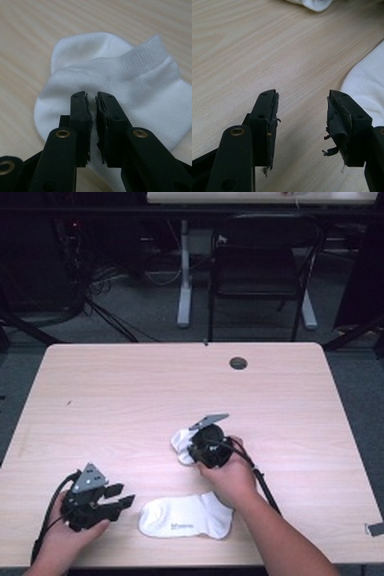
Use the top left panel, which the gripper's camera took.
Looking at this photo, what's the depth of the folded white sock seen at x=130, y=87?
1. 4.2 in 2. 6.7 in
1.
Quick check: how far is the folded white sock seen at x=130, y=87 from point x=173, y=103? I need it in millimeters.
25 mm
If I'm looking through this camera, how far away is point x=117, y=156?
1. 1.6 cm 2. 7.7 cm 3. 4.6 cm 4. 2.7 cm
2.
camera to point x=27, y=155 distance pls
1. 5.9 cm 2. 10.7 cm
2.
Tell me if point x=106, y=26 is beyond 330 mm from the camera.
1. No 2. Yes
1.
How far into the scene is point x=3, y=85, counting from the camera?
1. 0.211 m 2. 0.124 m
2.
